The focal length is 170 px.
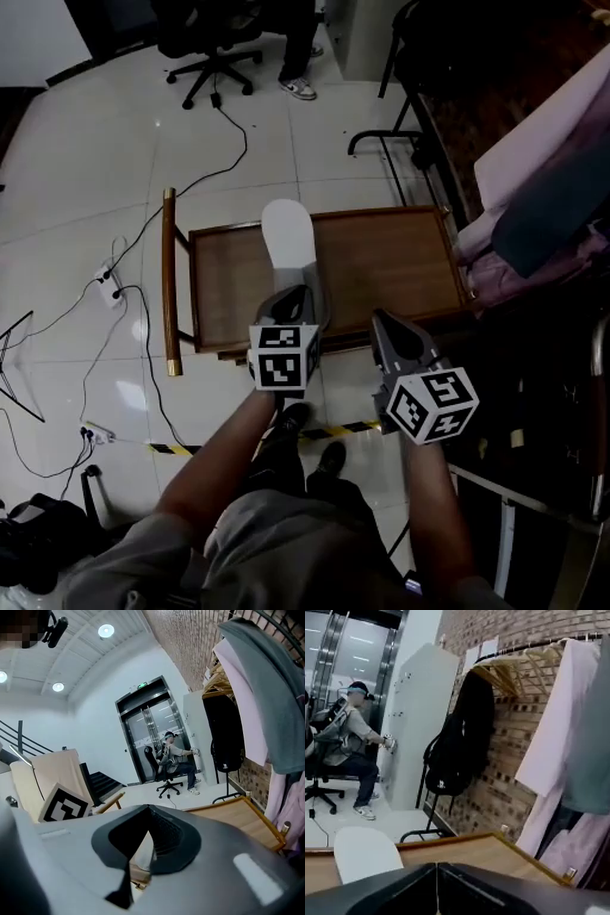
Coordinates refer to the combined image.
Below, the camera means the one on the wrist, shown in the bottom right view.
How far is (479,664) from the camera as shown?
2.785 ft

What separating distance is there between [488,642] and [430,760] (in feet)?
4.101

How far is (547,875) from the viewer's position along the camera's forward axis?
0.363 metres

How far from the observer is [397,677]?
230.6cm

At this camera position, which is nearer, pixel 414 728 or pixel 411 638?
pixel 414 728

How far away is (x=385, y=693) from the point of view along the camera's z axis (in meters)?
2.447

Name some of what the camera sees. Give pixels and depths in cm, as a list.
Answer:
- office chair (326, 754): 129.7 cm
- slipper (362, 850): 23.7 cm

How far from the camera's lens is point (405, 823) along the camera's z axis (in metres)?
1.655

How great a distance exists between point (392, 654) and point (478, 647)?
1530 millimetres

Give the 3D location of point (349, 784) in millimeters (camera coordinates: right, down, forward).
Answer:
(-1556, 288, 2127)

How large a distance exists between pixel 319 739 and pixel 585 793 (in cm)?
168.3

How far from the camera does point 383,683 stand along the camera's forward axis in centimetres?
241.5

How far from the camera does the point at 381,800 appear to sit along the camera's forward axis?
1.965m

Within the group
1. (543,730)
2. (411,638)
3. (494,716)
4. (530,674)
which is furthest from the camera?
(411,638)

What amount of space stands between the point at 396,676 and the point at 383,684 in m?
0.264

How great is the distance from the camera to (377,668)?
232.5 cm

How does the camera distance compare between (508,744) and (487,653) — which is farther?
(487,653)

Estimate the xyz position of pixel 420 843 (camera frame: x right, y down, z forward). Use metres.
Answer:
(-0.086, 0.192, 0.363)
